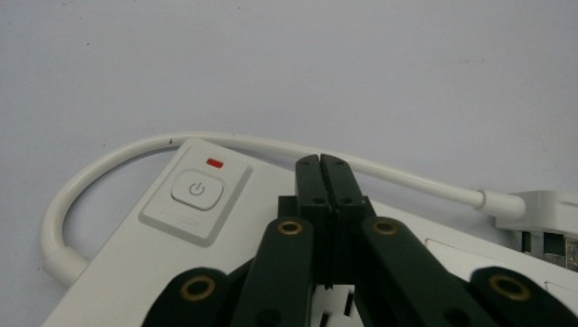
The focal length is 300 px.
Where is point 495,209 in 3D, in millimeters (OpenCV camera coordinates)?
(91, 20, 129)

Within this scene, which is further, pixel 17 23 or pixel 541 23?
pixel 541 23

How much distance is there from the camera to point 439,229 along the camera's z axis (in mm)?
116

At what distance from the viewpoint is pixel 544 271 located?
0.334 ft

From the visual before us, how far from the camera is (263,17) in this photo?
0.242 metres

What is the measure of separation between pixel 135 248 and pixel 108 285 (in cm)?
1.3

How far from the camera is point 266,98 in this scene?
0.607ft

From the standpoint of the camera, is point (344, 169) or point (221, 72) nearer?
point (344, 169)

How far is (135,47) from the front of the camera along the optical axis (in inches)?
7.94

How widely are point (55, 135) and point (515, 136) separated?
0.271 m

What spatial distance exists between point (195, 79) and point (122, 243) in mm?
120

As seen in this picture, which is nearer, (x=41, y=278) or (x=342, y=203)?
(x=342, y=203)

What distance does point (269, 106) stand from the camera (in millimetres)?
181

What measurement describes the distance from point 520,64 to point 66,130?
1.070 ft

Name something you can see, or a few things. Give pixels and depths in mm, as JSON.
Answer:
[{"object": "square power button", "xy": [196, 188], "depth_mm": 112}]

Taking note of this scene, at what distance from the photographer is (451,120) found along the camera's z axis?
0.630ft

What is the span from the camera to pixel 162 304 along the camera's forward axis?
53 millimetres

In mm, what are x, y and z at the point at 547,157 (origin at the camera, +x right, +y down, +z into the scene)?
(160, -4, 182)
